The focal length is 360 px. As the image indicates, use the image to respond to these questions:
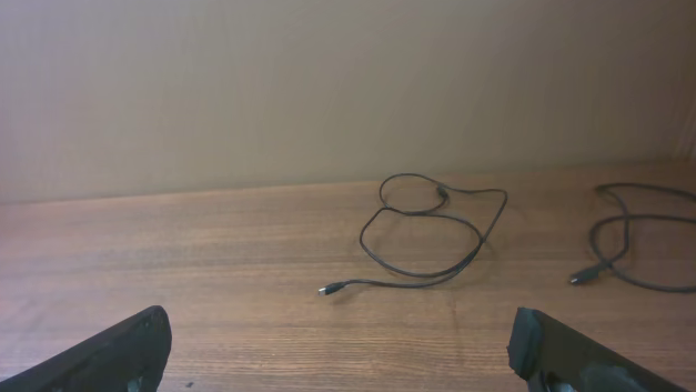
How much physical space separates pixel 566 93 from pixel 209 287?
58.1cm

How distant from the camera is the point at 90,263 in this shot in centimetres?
47.7

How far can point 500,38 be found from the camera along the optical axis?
52.5 cm

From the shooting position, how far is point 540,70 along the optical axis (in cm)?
54.1

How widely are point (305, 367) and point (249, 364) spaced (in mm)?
50

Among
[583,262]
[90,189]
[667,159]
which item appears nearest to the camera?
[583,262]

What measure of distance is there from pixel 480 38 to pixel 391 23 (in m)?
0.13

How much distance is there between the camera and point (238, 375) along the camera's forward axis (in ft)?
0.98

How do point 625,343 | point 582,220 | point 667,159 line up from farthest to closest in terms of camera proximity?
1. point 667,159
2. point 582,220
3. point 625,343

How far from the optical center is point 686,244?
391 mm

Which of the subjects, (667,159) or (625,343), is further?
(667,159)

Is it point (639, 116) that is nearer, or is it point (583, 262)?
point (583, 262)

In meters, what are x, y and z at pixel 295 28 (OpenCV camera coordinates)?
(-0.078, -0.251, 0.536)

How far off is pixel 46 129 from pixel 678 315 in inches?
35.98

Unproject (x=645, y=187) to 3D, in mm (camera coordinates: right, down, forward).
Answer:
(424, -13, 510)

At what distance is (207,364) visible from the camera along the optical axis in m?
0.31

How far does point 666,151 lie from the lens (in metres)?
0.58

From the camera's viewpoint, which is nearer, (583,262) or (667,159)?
(583,262)

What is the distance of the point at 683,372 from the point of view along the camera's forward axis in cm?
26.6

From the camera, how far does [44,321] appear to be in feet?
1.26

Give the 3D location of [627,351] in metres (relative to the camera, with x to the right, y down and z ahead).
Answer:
(0.222, 0.123, 0.285)

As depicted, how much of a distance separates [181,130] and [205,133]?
0.04m

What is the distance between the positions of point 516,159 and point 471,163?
0.246 ft
